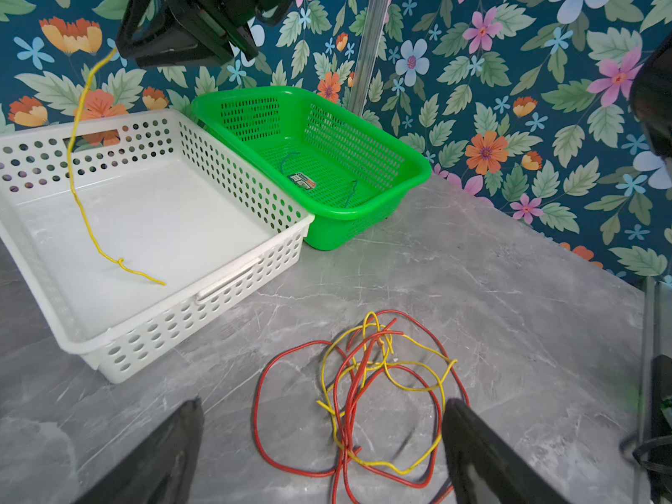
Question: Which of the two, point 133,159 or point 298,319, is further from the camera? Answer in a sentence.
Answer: Comparing point 298,319 and point 133,159, the more distant object is point 133,159.

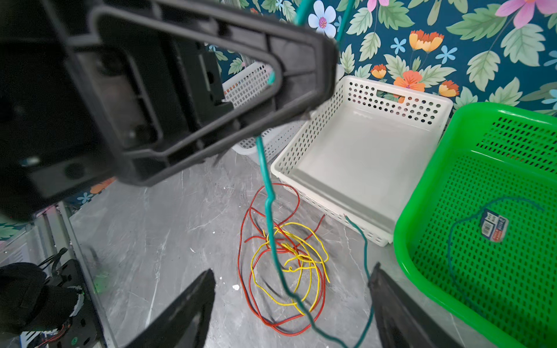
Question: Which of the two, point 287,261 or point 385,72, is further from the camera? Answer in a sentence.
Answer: Comparing point 385,72 and point 287,261, the more distant object is point 385,72.

